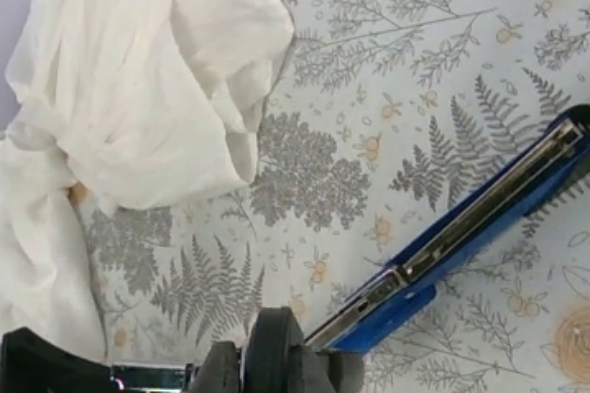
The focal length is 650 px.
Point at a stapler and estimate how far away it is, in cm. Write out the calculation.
Pixel: (479, 224)
Edges: (444, 216), (474, 251)
Span in the image = √((474 - 444)² + (251 - 216)²) = 46 px
Physical span ≈ 2.7 cm
Depth = focal length · physical span / span in the image = 650 · 2.7 / 46 = 38.2 cm
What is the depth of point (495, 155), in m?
0.384
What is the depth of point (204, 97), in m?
0.521
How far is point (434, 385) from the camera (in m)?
0.405
